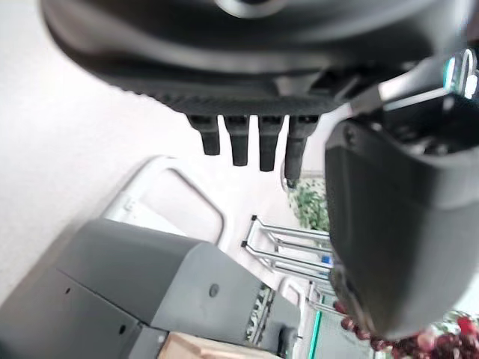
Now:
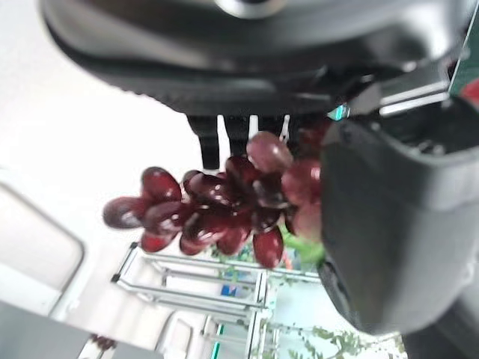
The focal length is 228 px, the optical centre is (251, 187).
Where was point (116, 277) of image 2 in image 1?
[244, 243]
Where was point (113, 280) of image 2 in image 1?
[242, 246]
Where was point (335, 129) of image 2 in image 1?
on the gripper
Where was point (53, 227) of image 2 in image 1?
[204, 202]
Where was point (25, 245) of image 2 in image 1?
[190, 216]
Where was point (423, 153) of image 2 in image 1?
on the gripper
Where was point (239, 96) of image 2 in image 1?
on the gripper
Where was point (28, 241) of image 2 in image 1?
[191, 212]
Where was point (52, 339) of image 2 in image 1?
[245, 284]
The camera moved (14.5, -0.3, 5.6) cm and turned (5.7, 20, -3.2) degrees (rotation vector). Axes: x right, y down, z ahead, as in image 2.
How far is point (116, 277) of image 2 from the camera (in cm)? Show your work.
In image 1: (244, 243)
Lens distortion: small
Corrected for the turn = (244, 243) rotated by (-5.7, -20, 3.2) degrees = (154, 271)
Disparity in x = 154 - 116 = 38 px
Pixels from centre = 154 - 251 = -97 px
Depth = (focal length * move right - pixels from centre * move ahead) / disparity = (228 * 14.5 - (-97) * 5.6) / 38 = (3306 - (-543.2)) / 38 = 3849.2 / 38 = 101.3 cm
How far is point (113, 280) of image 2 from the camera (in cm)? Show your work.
In image 1: (242, 246)
Lens distortion: small
Corrected for the turn = (242, 246) rotated by (-5.7, -20, 3.2) degrees = (151, 274)
Disparity in x = 151 - 113 = 38 px
Pixels from centre = 151 - 251 = -100 px
Depth = (focal length * move right - pixels from centre * move ahead) / disparity = (228 * 14.5 - (-100) * 5.6) / 38 = (3306 - (-560)) / 38 = 3866 / 38 = 101.7 cm
